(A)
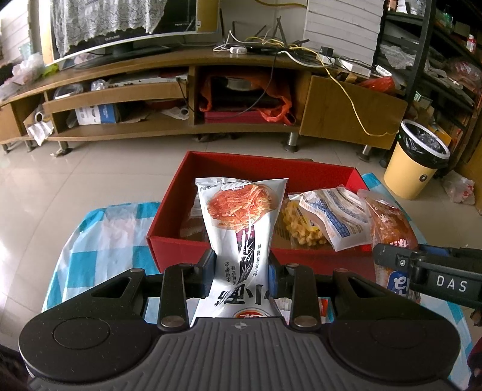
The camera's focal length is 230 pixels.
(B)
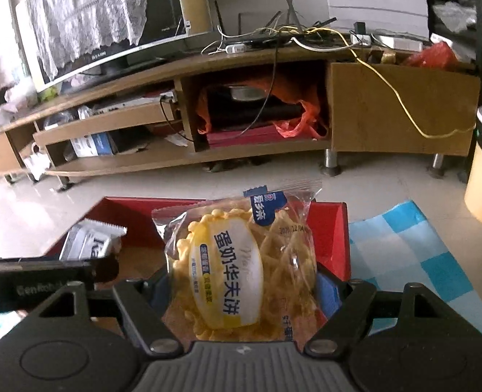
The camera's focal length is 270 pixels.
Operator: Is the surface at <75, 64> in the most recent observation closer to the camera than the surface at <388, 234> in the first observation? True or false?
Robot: false
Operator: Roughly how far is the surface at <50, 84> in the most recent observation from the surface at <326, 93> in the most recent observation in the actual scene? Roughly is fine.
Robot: around 116 cm
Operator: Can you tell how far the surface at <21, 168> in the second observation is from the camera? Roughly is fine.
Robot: around 110 cm
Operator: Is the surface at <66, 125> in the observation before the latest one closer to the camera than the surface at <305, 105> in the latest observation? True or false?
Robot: false
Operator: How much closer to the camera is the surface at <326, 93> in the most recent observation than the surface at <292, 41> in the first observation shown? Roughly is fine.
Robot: 12 cm
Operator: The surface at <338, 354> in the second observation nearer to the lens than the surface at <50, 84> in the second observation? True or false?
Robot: true
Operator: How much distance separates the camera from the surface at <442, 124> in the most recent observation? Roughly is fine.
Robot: around 54 cm
